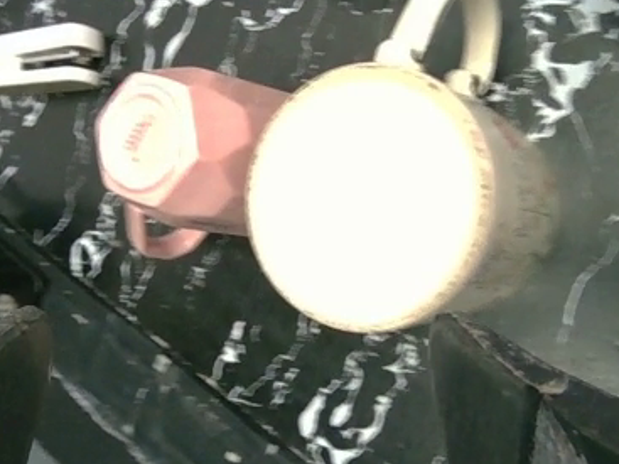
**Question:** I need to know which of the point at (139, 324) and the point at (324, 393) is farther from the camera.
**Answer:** the point at (139, 324)

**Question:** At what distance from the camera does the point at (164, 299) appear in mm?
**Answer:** about 461 mm

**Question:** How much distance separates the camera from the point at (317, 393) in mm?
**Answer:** about 406 mm

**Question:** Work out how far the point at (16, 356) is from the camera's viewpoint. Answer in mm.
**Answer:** about 125 mm

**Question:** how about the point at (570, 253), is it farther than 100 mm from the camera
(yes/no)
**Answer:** yes

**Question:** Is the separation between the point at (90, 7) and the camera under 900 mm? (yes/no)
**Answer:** yes

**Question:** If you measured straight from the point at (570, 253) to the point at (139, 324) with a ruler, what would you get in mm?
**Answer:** about 270 mm

